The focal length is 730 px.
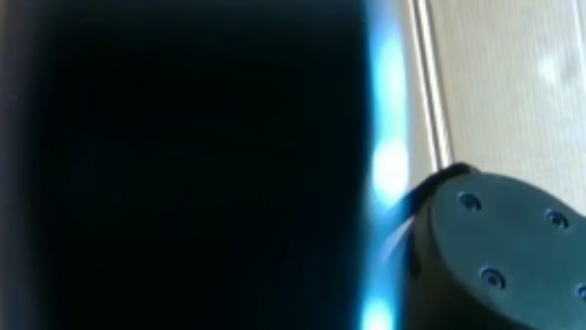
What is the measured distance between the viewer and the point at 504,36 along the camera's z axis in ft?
3.377

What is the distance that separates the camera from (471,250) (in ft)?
0.691

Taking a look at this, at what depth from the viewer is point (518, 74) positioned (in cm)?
103.4

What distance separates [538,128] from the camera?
1041 mm

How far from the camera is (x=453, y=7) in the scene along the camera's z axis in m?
1.028

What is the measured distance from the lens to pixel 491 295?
0.201 metres

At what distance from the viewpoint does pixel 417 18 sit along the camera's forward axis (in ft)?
3.379

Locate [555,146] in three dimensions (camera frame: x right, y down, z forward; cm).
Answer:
(34.4, -2.5, 104.3)

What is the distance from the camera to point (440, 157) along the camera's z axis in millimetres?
1049

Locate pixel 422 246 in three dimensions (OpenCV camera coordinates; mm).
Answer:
(35, 23, 212)

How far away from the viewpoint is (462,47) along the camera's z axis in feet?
3.388

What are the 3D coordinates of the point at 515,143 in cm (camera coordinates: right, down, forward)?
(29.4, -2.9, 104.4)
